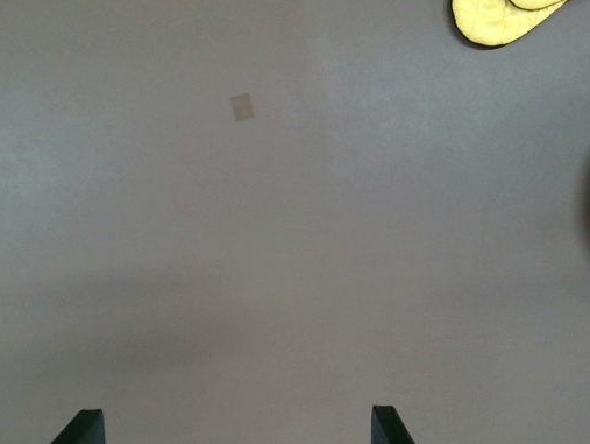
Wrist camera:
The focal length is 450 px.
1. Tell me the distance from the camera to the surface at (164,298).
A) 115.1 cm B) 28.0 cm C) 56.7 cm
C) 56.7 cm
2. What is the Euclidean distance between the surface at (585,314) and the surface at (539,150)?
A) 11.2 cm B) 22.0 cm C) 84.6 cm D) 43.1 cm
B) 22.0 cm
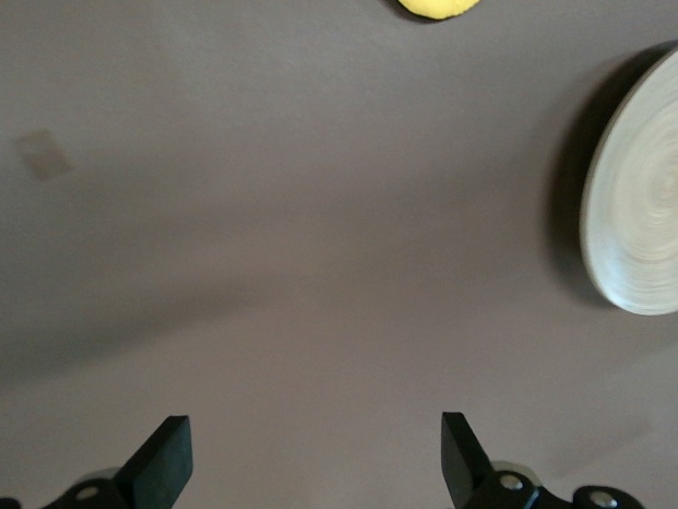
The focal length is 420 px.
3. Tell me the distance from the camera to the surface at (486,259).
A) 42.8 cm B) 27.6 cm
A) 42.8 cm
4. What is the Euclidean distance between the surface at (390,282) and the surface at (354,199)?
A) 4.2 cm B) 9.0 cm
B) 9.0 cm
